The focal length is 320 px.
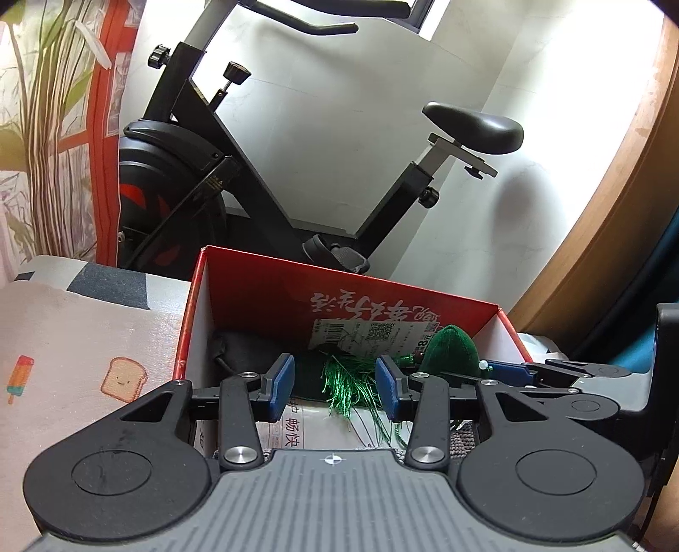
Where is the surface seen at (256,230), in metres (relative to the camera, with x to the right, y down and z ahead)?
(-0.187, -0.133, 0.741)

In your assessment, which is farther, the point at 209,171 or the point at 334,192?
the point at 334,192

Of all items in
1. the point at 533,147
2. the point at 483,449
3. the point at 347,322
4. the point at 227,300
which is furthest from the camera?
the point at 533,147

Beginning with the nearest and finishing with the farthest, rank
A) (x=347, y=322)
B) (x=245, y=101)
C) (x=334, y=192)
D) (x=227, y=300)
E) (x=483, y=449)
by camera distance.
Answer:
1. (x=483, y=449)
2. (x=227, y=300)
3. (x=347, y=322)
4. (x=245, y=101)
5. (x=334, y=192)

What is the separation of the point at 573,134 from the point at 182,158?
2.876ft

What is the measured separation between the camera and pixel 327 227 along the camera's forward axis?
0.826 metres

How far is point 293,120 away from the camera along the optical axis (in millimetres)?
834

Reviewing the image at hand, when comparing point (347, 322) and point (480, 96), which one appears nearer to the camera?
point (347, 322)

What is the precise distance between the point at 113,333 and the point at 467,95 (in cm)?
107.6

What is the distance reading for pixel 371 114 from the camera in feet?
2.771

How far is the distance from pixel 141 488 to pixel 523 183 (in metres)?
0.865

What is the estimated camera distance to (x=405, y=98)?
0.818 metres

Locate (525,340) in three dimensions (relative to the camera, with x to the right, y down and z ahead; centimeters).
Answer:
(39.3, 11.1, 56.3)

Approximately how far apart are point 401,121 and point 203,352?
91.0 cm

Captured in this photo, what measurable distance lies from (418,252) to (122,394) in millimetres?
1037

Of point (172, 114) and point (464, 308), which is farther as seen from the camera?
point (172, 114)

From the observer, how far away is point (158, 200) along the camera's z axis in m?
0.619

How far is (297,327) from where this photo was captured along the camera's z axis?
0.911ft

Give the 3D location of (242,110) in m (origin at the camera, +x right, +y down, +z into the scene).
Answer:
(-0.265, -0.508, 0.789)

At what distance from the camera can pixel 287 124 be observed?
0.838 metres

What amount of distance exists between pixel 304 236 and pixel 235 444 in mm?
718

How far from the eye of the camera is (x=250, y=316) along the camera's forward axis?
10.23 inches

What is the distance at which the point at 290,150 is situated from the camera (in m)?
0.890
